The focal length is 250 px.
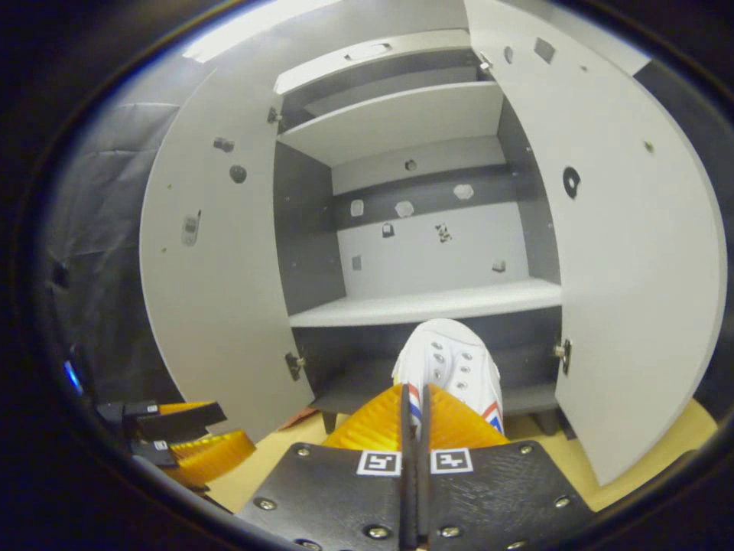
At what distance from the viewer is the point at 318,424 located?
1.592ft

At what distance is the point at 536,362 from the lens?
36.7 cm

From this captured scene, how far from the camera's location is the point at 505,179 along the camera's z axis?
1.632 ft

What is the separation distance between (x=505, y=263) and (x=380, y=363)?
41.2 centimetres

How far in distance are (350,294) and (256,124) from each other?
1.803 ft

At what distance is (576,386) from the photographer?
0.624 feet

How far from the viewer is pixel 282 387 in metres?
0.364

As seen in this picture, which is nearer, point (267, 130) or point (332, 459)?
point (332, 459)

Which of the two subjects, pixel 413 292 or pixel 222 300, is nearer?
pixel 222 300

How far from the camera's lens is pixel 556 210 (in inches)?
9.31

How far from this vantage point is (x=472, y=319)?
0.539 m

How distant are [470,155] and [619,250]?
52.9cm

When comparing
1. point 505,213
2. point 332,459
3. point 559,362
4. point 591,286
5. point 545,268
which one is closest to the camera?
point 332,459

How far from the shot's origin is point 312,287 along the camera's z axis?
542mm

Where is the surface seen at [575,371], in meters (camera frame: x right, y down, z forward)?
(0.256, 0.141, 0.203)

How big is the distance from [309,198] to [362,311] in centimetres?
34.9

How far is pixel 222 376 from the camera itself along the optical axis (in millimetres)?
272

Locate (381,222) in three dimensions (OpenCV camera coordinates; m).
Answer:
(0.034, -0.160, 0.637)

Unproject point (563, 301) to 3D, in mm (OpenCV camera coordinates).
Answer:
(262, 40, 252)

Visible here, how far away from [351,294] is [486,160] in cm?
55.2

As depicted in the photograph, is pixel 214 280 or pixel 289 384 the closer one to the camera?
pixel 214 280

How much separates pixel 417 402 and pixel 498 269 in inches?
20.47

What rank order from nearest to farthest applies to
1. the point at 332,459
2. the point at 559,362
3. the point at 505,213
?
the point at 332,459, the point at 559,362, the point at 505,213
